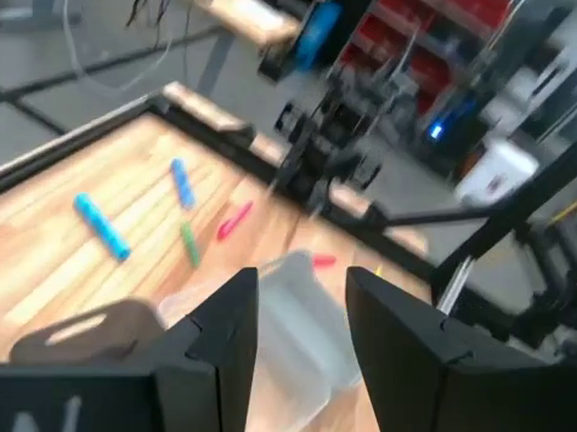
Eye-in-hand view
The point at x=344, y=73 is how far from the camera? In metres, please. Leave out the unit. 0.661
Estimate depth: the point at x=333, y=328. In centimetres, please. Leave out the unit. 62.4
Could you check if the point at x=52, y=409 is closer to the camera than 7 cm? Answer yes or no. Yes.
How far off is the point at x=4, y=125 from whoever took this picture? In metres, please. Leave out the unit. 1.755
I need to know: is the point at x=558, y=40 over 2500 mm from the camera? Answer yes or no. Yes.
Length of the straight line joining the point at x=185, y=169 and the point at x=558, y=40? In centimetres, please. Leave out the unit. 460.7
